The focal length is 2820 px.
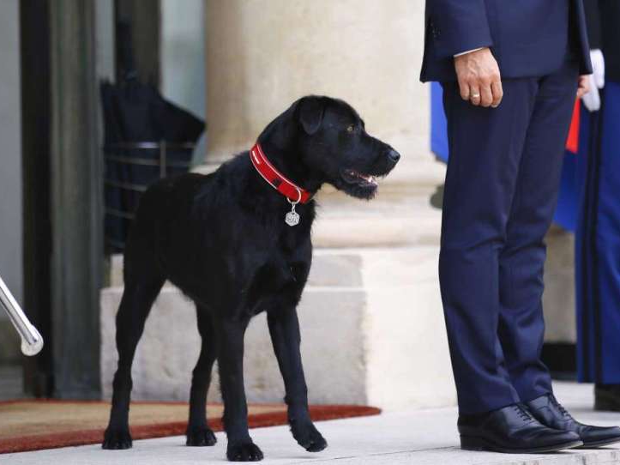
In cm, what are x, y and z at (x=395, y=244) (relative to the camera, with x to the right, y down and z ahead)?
(35, 5, 1146)

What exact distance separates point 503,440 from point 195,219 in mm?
1177

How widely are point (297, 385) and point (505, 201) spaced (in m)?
0.82

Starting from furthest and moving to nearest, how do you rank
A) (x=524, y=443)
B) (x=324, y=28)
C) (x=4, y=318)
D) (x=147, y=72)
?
(x=4, y=318) → (x=147, y=72) → (x=324, y=28) → (x=524, y=443)

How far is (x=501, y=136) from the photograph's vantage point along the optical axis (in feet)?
24.7

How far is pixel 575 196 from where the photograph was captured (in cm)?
1285

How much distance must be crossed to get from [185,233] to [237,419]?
764 mm

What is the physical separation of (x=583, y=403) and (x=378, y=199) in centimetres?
125

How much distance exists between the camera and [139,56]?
14117 millimetres

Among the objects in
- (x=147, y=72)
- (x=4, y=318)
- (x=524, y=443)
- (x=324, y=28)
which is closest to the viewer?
(x=524, y=443)

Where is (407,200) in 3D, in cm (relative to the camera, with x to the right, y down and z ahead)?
(41, -13, 1176)

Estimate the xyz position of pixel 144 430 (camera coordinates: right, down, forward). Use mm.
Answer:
(-541, 647, 9219)

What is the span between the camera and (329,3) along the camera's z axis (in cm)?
1147

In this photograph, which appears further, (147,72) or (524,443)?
(147,72)

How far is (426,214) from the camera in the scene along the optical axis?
38.3 ft

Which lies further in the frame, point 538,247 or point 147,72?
point 147,72

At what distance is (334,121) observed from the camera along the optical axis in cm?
788

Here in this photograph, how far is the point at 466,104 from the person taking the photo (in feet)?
25.0

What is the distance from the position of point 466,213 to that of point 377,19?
13.2 ft

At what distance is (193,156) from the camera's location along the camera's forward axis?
14.0m

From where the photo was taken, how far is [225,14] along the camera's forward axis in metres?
12.0

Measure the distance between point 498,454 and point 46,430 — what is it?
2.49m

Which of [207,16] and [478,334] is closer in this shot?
[478,334]
